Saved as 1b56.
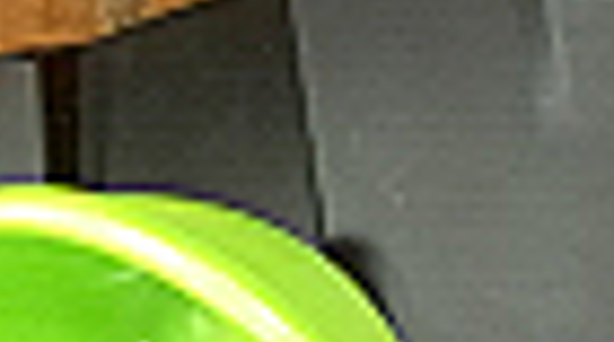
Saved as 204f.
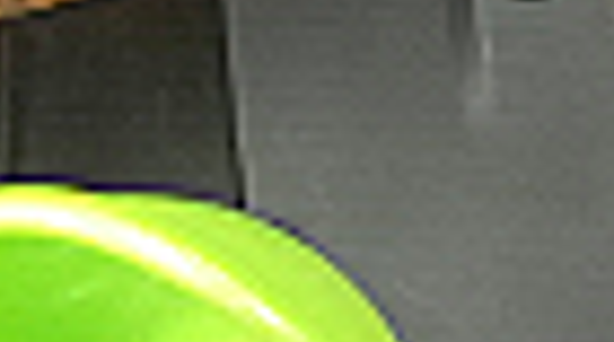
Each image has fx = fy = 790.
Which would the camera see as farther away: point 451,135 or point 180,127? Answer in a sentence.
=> My answer is point 180,127.
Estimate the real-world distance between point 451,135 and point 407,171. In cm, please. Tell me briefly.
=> approx 2.9 cm
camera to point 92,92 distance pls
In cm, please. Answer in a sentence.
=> I'd say 52.4 cm.
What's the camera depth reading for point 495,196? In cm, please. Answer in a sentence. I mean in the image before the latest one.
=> That's 42.2 cm.
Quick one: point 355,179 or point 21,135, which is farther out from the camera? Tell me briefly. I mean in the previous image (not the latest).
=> Probably point 21,135.
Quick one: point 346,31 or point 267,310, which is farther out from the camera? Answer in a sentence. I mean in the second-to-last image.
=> The more distant is point 346,31.
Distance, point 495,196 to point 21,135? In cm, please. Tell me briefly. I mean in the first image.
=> approx 32.7 cm
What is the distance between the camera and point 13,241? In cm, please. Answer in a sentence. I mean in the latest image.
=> Point 13,241 sits about 12.8 cm away.
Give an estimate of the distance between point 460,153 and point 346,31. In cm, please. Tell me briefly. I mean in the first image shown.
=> 10.1 cm or so.
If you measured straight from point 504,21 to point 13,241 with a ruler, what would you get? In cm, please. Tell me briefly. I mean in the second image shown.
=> Just about 34.2 cm.
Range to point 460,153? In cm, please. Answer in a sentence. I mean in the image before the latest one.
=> I'd estimate 43.3 cm.
